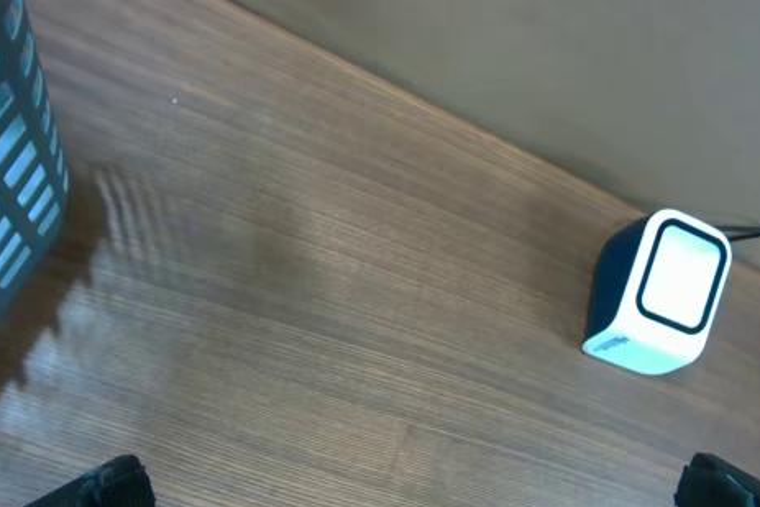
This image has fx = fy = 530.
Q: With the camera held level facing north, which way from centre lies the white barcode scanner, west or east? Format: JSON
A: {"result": "east"}
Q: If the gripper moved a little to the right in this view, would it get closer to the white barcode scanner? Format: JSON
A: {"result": "yes"}
